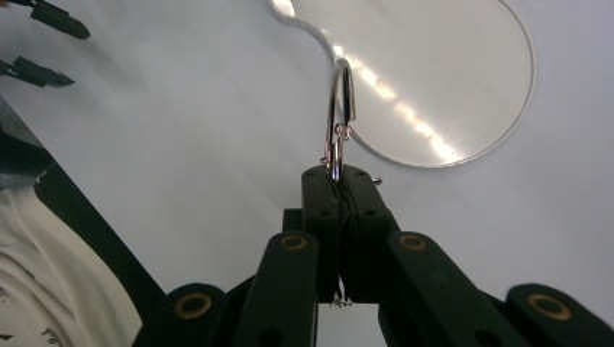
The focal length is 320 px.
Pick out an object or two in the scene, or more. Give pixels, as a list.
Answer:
- metal key ring (341,114)

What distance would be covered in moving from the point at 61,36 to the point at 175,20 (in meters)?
0.133

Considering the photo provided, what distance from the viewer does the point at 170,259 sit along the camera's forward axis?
0.324m

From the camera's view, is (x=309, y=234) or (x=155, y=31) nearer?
(x=309, y=234)

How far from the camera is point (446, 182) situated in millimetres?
287

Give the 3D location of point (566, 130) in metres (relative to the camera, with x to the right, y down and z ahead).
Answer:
(0.228, -0.037, 0.273)

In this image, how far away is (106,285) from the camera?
39.8 centimetres

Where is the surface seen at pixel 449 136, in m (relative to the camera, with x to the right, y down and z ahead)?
(0.127, -0.033, 0.280)

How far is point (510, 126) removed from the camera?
27.4cm

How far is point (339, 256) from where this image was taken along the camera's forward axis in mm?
88

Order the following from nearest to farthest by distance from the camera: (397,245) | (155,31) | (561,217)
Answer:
1. (397,245)
2. (561,217)
3. (155,31)

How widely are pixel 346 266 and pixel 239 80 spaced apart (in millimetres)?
266

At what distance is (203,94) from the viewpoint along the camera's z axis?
1.043ft

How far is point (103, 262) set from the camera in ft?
1.324

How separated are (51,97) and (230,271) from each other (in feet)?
0.897

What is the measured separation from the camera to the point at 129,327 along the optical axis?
1.288ft

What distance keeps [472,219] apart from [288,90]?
209mm

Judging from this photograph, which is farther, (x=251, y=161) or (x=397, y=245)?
(x=251, y=161)
